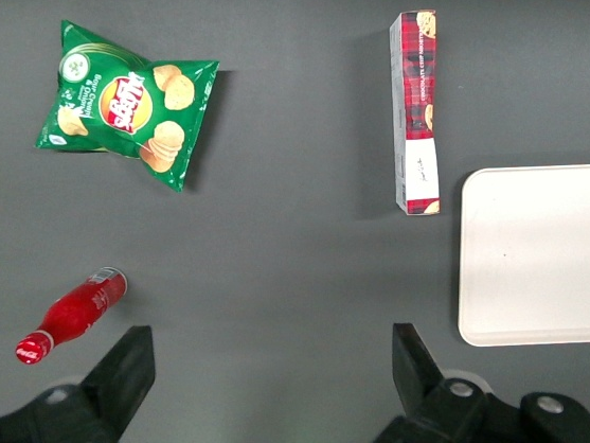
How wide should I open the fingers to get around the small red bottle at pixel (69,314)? 48 mm.
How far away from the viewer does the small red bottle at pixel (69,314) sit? 462 mm.
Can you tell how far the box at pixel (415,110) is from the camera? 477 mm.
